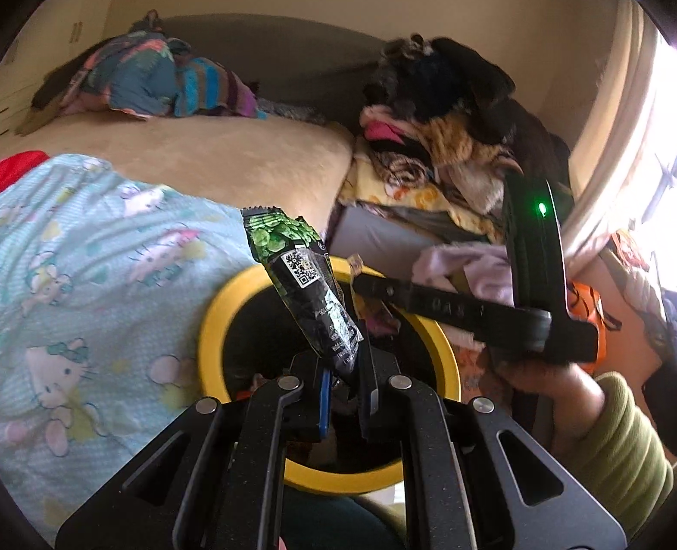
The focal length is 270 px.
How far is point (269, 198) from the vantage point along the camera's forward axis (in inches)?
18.93

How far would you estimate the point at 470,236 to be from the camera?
0.975 metres

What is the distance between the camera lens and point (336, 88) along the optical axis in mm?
1186

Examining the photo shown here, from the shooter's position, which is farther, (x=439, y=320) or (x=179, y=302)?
(x=179, y=302)

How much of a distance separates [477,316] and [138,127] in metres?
1.064

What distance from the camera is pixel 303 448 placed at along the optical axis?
0.336 m

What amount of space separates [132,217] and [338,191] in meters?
0.759

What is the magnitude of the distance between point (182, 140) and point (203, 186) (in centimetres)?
32.8

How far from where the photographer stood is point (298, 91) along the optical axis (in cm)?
121.1

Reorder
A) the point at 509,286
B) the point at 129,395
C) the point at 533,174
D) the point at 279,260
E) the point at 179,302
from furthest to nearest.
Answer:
the point at 533,174, the point at 509,286, the point at 179,302, the point at 129,395, the point at 279,260

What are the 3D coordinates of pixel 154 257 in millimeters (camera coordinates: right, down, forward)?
(-223, -20, 266)

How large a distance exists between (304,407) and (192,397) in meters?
0.183

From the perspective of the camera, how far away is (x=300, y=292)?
81 mm

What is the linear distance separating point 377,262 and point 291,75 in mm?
1144

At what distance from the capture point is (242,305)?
0.861 feet

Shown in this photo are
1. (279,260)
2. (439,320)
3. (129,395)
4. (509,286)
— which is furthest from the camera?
(509,286)

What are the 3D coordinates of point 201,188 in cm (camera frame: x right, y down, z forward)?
(-26.0, -16.3, 43.7)

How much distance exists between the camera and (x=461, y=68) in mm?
665

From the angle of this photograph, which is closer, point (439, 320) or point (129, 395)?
point (439, 320)

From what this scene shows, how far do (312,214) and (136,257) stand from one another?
1.409 ft

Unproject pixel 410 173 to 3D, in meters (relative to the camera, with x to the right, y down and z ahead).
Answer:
(0.262, -0.367, 0.888)

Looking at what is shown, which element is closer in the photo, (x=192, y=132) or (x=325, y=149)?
(x=192, y=132)

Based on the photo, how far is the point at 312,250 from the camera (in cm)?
8.8
